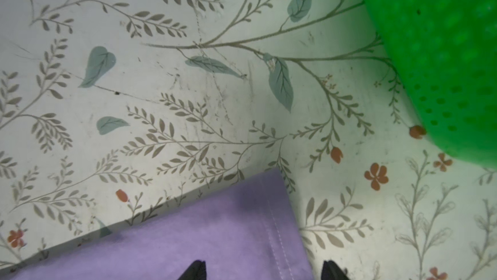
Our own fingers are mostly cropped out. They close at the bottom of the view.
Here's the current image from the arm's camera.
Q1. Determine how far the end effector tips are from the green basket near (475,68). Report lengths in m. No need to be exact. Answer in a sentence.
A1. The gap between the jaw tips and the green basket near (475,68) is about 0.12 m.

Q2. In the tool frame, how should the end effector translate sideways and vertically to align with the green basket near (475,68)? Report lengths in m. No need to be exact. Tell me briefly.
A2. Move 0.08 m right and 0.08 m up.

